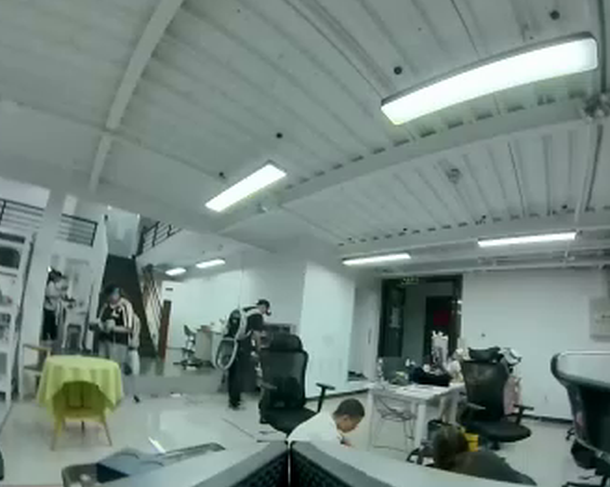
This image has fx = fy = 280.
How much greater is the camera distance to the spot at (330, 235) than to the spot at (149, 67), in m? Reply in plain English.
That's about 3.03 m.
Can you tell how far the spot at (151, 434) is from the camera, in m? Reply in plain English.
The camera is 2.07 m from the spot at (151, 434).
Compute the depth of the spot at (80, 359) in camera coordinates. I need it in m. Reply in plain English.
It's about 1.81 m away.
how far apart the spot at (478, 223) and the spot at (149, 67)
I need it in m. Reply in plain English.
4.10 m
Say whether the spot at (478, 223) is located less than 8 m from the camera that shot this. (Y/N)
Y.
